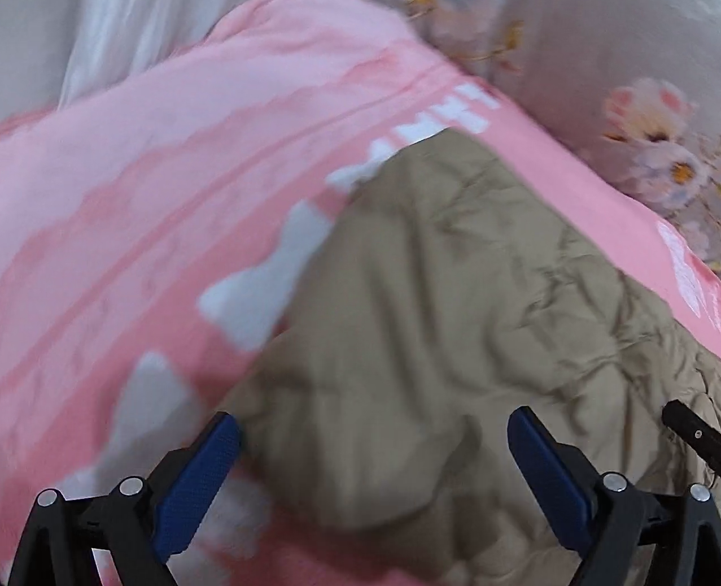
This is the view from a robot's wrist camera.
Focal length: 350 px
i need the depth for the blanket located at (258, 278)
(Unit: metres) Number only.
0.191

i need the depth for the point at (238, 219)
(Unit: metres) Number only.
0.211

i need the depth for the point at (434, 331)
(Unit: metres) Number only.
0.149

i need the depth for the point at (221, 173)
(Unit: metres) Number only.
0.231

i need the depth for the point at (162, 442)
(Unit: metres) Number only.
0.123

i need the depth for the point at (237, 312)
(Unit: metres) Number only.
0.174

